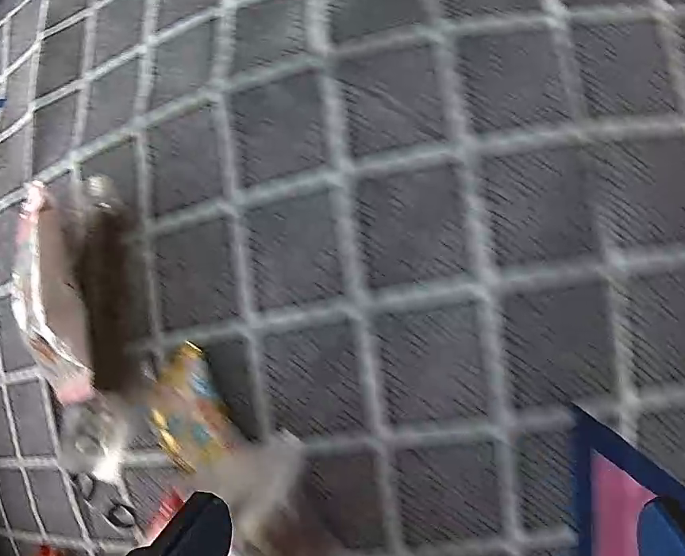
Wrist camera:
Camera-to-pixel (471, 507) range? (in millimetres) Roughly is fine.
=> 165
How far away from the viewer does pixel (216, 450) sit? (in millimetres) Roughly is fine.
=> 193
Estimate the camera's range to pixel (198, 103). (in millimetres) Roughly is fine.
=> 204
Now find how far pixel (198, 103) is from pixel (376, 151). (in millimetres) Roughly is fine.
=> 87
